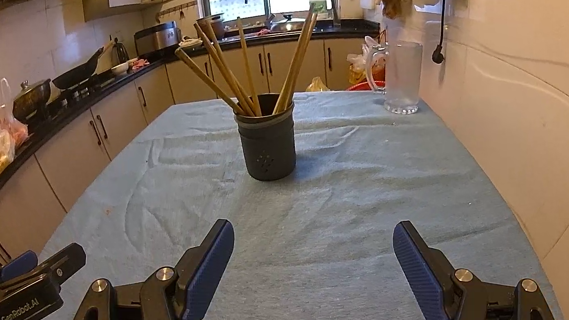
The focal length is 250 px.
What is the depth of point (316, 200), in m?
0.31
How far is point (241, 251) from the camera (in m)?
0.24
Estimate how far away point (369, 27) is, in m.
1.48
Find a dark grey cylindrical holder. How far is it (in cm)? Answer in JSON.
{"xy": [266, 138], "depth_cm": 30.9}
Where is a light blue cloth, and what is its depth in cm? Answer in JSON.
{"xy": [314, 315], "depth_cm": 18.4}
